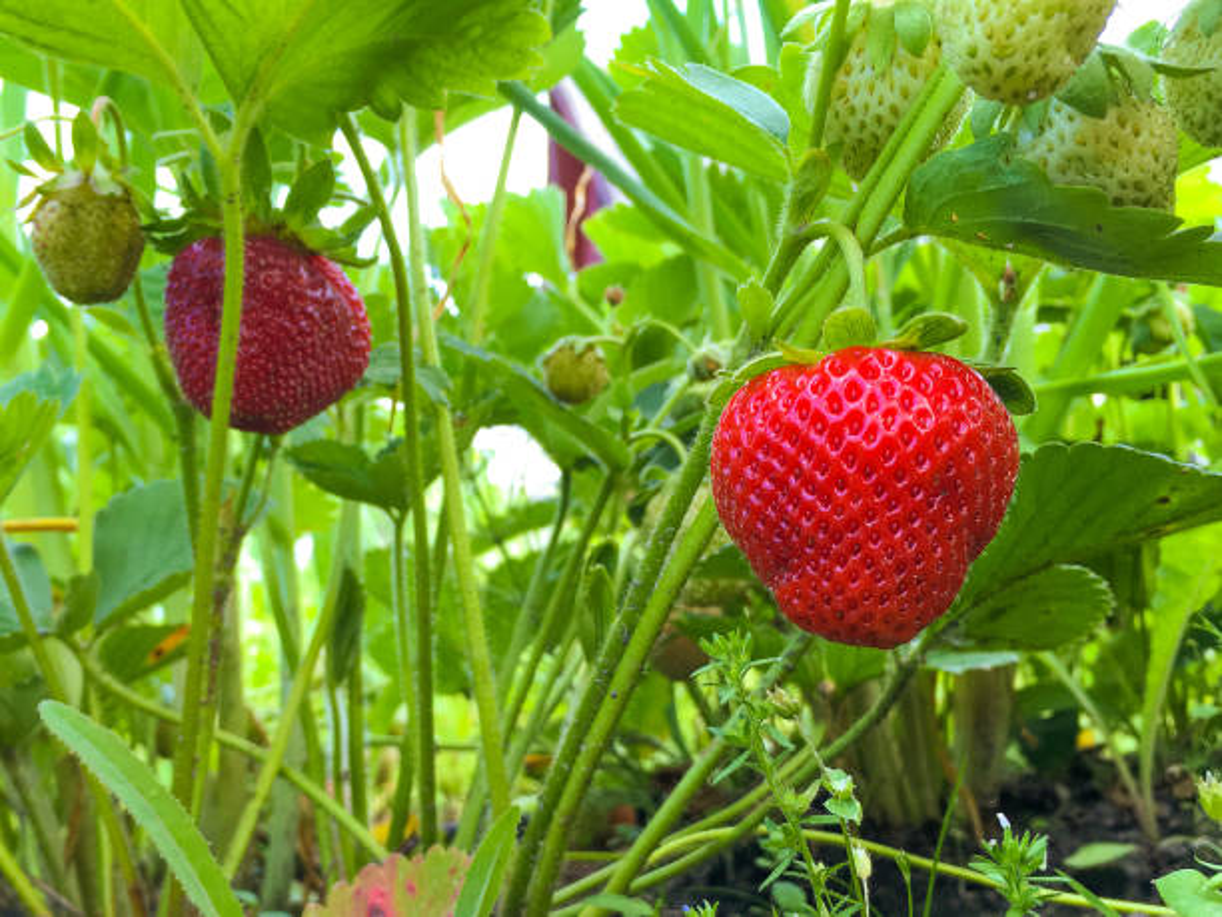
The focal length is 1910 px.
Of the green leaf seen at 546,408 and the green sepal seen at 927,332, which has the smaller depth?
green sepal
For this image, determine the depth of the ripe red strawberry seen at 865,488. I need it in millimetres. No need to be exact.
245
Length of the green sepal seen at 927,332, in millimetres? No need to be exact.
18
